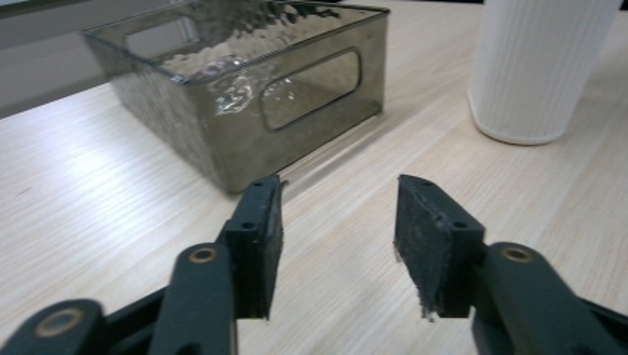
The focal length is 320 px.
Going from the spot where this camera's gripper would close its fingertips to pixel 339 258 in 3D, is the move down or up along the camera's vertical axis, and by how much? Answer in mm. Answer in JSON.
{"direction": "down", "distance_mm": 33}

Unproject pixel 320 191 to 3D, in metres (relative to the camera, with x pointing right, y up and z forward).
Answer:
(0.004, -0.009, 0.202)

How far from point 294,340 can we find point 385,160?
0.131m

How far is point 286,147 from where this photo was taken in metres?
0.209

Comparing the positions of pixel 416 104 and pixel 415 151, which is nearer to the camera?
pixel 415 151

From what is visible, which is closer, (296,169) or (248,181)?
(248,181)

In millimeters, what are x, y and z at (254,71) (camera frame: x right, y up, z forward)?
(-32, 56, 170)

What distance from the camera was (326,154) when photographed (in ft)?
0.763

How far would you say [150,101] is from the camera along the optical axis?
23.3 centimetres

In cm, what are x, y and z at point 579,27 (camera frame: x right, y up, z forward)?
(14.2, 8.1, 17.1)

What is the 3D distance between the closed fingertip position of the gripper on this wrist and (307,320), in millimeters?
61

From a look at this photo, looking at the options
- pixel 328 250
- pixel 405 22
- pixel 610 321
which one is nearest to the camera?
pixel 610 321

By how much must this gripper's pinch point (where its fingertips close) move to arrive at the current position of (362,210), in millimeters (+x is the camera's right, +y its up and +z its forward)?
(18, -12, 72)

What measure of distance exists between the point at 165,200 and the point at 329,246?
0.387ft

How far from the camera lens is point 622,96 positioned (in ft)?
0.829

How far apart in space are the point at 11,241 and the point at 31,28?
1453 millimetres

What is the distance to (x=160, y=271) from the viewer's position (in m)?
0.168

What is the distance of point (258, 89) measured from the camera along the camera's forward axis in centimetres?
17.7

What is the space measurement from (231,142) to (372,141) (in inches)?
4.24

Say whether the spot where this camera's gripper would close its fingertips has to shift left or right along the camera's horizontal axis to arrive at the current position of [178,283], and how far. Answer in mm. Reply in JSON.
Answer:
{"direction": "left", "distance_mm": 37}

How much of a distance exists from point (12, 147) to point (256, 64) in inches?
11.30

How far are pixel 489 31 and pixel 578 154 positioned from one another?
0.318 ft

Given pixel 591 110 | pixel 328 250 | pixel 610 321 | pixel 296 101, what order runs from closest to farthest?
1. pixel 610 321
2. pixel 328 250
3. pixel 296 101
4. pixel 591 110

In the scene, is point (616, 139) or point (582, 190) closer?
point (582, 190)

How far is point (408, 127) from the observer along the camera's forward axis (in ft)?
0.818

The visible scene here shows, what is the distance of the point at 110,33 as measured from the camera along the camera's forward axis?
331mm

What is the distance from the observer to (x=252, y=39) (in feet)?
1.195
